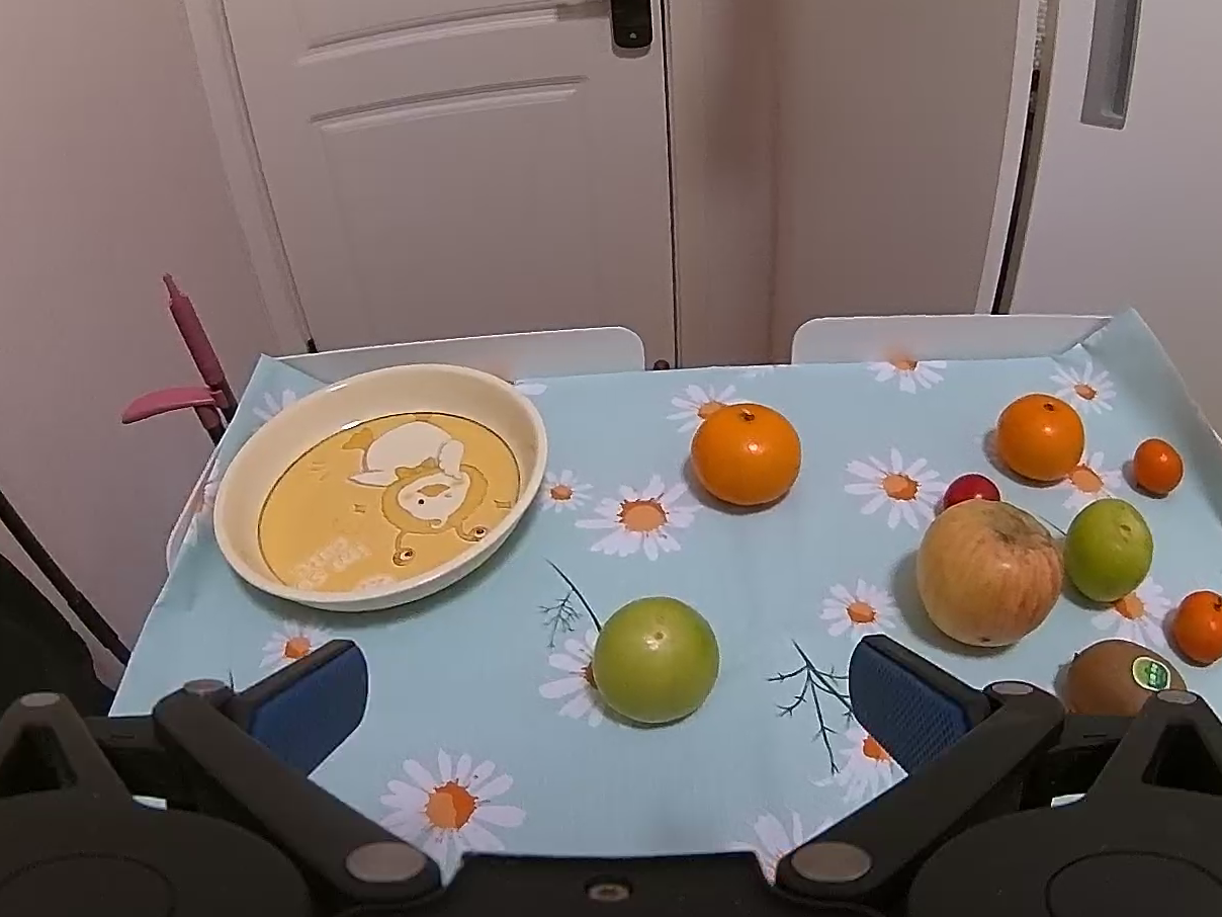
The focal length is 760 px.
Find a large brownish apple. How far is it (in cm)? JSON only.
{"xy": [985, 566], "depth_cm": 30.1}
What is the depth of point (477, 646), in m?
0.360
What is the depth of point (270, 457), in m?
0.449
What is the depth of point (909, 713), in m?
0.114
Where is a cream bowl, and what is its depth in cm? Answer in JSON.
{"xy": [429, 388], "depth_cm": 48.7}
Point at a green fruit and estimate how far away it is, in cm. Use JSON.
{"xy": [655, 666], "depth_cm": 29.7}
